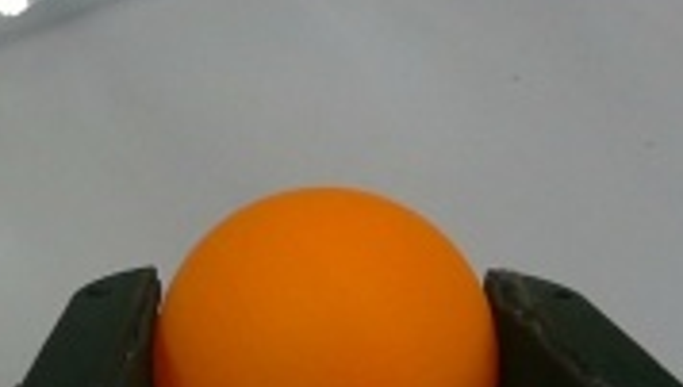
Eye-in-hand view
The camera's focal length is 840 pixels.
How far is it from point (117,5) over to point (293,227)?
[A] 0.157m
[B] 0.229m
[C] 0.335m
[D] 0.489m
[A] 0.157m
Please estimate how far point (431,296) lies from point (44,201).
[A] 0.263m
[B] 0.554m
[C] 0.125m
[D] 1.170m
[C] 0.125m
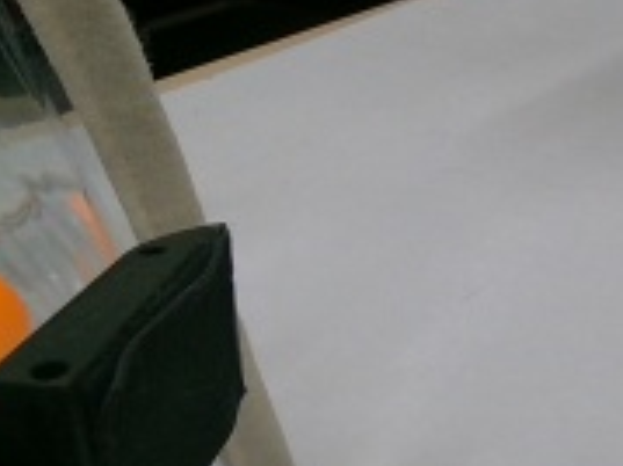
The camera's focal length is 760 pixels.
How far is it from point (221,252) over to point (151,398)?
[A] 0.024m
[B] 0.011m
[A] 0.024m
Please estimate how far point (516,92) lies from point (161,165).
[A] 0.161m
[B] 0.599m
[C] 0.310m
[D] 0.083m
[C] 0.310m
